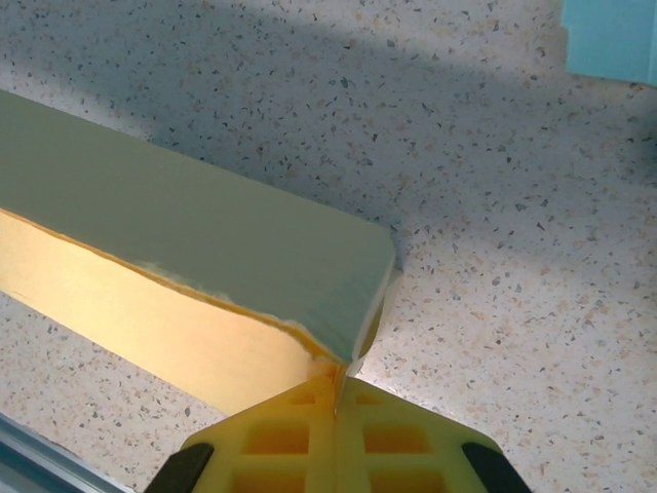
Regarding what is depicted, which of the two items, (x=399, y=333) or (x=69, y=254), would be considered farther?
(x=399, y=333)

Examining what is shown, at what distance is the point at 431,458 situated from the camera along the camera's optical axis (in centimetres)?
5.9

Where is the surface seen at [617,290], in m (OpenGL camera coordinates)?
(0.122, -0.017, -0.168)

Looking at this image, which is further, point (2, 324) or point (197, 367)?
point (2, 324)

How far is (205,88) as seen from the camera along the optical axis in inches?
8.03

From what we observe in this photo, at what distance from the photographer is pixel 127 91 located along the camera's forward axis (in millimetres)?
215

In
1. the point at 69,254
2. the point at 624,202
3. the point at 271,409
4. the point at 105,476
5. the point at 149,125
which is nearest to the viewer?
the point at 271,409

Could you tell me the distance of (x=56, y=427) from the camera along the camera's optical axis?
24.4 cm

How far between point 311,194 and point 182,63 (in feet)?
0.319

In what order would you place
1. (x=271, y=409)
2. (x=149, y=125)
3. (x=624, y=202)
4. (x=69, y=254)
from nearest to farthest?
(x=271, y=409)
(x=69, y=254)
(x=624, y=202)
(x=149, y=125)

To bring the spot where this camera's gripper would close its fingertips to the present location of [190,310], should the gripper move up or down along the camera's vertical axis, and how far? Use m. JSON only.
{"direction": "up", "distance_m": 0.019}

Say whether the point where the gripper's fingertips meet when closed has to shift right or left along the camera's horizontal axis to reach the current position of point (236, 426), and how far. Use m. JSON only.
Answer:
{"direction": "left", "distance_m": 0.018}

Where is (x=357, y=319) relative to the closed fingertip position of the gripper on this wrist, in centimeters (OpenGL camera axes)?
(0.5, 1.8, -0.6)

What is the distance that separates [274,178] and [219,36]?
77 millimetres

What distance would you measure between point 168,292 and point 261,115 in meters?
0.123

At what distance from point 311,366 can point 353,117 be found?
130 millimetres

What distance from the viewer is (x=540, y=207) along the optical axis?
173 millimetres

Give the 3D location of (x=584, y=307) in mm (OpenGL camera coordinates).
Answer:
(110, -25, -172)

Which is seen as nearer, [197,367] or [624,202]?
[197,367]

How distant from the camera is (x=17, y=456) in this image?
10.09 inches

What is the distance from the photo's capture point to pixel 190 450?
6.2cm

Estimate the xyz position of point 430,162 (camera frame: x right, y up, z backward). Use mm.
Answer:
(46, 40, -182)

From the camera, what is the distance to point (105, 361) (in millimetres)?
232

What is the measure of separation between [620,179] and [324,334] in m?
0.149

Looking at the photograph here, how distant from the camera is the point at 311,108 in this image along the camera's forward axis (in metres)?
0.192

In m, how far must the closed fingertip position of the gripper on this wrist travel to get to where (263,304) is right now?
0.028

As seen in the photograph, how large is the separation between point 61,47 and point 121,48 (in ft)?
0.130
